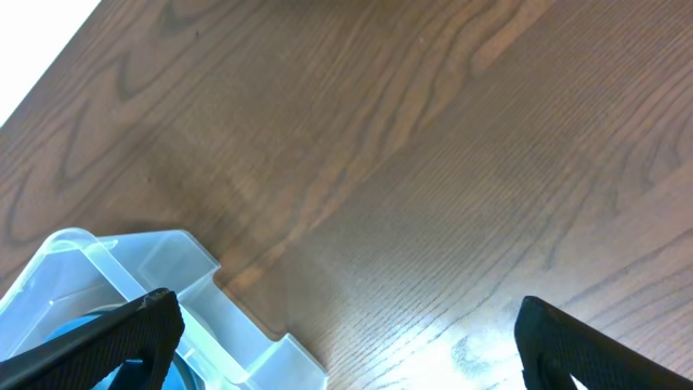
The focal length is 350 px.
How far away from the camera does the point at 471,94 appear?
33.2 centimetres

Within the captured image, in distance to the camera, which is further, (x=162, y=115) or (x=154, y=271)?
(x=162, y=115)

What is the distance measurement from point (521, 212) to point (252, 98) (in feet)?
0.959

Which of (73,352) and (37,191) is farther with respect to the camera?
(37,191)

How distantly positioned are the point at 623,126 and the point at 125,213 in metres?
0.522

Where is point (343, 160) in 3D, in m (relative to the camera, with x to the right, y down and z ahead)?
(0.000, -0.033, 0.358)

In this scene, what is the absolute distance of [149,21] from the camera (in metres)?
0.386

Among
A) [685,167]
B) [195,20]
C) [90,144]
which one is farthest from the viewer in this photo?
[90,144]

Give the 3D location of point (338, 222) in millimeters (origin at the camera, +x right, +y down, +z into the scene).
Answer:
(-5, 30, 363)

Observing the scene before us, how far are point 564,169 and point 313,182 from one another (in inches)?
9.42

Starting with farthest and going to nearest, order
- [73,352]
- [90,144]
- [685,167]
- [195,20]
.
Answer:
1. [90,144]
2. [195,20]
3. [685,167]
4. [73,352]

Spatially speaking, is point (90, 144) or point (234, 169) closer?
point (234, 169)

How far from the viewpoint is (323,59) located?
1.164 ft

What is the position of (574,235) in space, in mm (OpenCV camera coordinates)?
(215, 39, 324)

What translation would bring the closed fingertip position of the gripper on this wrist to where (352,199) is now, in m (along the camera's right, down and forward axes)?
(0.009, -0.028, 0.264)

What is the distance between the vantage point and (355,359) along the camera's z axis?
0.369 m

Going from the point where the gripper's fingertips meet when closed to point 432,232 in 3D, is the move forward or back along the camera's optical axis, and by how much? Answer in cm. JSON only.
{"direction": "forward", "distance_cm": 25.2}

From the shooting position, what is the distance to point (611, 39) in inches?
12.13

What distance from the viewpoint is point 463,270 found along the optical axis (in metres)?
0.343

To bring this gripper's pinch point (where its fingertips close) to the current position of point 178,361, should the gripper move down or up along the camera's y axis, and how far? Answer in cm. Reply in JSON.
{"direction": "down", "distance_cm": 10.7}

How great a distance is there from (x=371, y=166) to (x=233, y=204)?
0.156 m

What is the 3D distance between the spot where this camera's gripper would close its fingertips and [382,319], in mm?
285

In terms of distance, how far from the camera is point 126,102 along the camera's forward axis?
0.398 metres

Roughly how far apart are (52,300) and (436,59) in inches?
16.50

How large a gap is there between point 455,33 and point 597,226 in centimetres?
22.3

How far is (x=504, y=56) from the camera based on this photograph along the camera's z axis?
325mm

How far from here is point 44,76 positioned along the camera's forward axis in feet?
1.361
